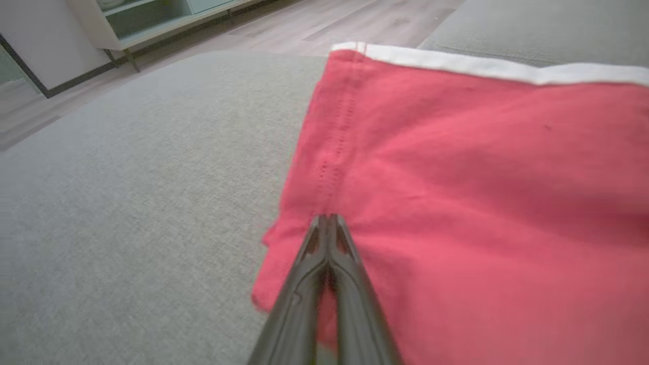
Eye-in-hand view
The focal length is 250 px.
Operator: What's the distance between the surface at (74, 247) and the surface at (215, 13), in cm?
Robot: It's about 233.7cm.
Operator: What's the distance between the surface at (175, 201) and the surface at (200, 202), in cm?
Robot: It's about 2.1cm.
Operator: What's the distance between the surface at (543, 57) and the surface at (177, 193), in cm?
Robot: It's about 51.8cm.
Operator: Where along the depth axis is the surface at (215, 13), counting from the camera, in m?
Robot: 1.851m, roughly.
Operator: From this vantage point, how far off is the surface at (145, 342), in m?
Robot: Maybe 0.114m.
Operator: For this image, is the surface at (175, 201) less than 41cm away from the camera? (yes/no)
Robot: Yes.
